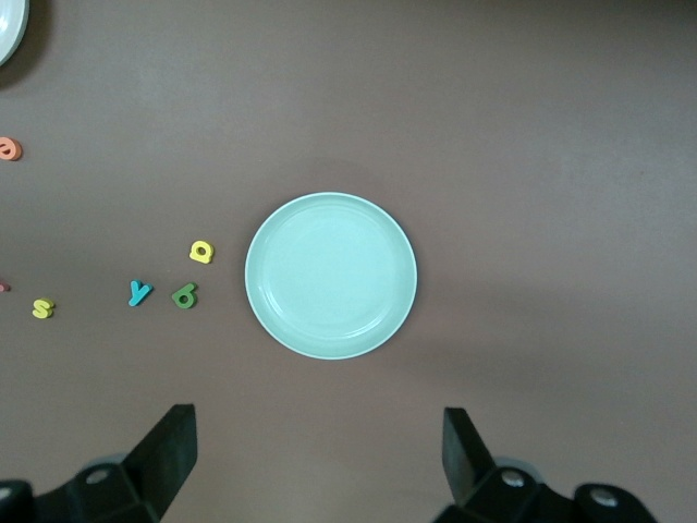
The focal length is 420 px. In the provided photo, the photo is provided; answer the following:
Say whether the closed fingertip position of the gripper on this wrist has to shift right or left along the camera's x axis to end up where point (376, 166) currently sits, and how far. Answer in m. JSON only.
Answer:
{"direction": "right", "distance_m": 0.039}

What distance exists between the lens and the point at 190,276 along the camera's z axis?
1.694 feet

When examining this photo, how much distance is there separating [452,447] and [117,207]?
49.9 cm

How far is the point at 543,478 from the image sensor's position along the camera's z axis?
55.4 cm

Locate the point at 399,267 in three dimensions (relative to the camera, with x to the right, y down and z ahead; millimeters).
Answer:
(56, 5, 493)

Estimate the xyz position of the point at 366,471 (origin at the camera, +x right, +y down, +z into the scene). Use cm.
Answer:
(2.0, 27.8, 56.2)

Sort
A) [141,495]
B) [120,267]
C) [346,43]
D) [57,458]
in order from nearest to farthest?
1. [141,495]
2. [346,43]
3. [120,267]
4. [57,458]

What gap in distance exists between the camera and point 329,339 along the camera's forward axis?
518 millimetres

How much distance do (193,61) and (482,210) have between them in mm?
368

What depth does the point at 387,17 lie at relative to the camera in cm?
45.1

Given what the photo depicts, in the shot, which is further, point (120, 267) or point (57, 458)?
point (57, 458)

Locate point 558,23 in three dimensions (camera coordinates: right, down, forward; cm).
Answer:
(22.2, -25.8, 44.8)

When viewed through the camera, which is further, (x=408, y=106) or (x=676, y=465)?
(x=676, y=465)

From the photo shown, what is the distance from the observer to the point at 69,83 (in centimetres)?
47.4

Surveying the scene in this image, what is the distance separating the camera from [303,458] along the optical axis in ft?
1.84

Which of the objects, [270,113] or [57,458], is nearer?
[270,113]

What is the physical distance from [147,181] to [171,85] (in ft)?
0.37

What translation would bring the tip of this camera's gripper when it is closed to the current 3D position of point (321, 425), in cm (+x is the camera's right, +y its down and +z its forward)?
(-2.8, 15.2, 38.7)

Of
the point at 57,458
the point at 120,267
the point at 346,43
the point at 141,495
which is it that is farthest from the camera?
the point at 57,458

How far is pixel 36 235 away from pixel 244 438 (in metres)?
0.36

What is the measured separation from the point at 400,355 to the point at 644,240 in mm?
319

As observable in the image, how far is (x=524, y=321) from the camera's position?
0.51 meters

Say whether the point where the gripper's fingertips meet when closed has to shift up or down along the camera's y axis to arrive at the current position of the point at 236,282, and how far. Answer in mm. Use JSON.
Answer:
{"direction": "up", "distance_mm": 36}

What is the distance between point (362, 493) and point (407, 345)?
22.1 cm

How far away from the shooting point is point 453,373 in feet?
1.74

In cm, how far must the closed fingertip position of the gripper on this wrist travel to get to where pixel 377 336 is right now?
34.6

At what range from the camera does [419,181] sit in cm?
48.5
